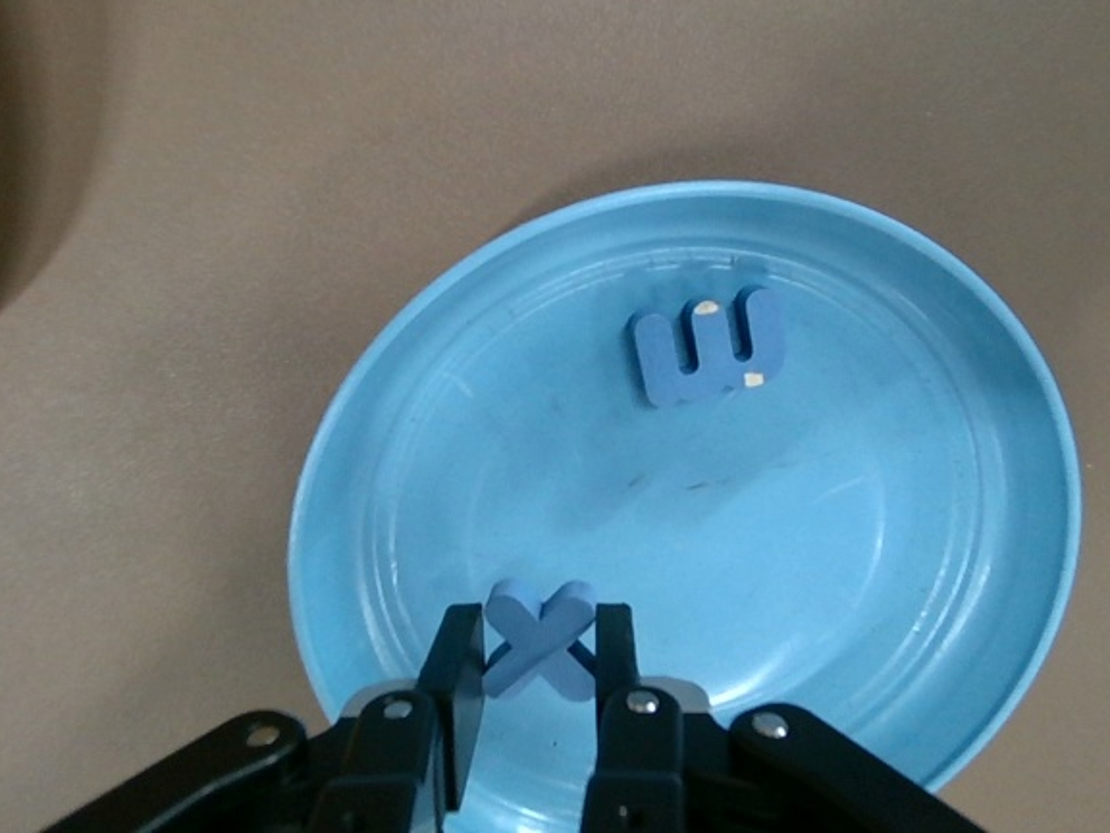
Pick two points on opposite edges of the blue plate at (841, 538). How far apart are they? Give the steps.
Actual size ≈ 18.4 cm
Opposite edges: (324, 422), (1077, 513)
Apparent size = √((1077 - 324)² + (513 - 422)²) = 758 px
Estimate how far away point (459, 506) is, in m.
0.196
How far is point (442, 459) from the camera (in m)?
0.192
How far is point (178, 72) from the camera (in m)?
0.168
